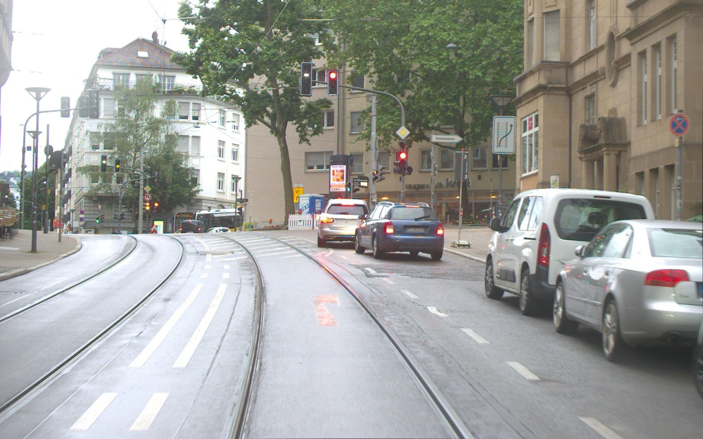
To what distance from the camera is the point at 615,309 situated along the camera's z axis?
1264 cm

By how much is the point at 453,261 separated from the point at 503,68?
38.0m

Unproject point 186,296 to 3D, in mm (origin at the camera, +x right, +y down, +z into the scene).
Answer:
(-2375, 1192, 18350)

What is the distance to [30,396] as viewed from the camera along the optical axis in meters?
9.54

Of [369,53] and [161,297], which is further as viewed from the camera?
[369,53]

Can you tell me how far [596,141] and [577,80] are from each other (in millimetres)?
4294

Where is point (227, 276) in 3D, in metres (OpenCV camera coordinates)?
(-2.23, 1.12, 22.92)

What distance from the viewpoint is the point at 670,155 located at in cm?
3112

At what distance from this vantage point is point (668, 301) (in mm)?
11519

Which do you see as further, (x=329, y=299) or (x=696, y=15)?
(x=696, y=15)

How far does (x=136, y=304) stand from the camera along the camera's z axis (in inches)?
673

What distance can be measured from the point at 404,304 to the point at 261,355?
6.39 meters

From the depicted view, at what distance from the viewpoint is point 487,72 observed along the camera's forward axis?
67.2 metres

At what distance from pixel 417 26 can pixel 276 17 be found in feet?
39.4

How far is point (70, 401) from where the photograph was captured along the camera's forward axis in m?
9.30

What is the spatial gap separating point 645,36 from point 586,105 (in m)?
9.59

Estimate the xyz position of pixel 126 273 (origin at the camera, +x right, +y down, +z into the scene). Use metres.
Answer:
(-4.21, 1.09, 23.65)

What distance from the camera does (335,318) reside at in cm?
1552

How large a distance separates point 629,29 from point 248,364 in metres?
29.3

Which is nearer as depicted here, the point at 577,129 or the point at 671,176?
the point at 671,176

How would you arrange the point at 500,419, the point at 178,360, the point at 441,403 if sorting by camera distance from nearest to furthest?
the point at 500,419, the point at 441,403, the point at 178,360

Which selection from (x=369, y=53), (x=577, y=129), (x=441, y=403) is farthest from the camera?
(x=369, y=53)

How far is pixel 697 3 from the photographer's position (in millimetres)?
29498
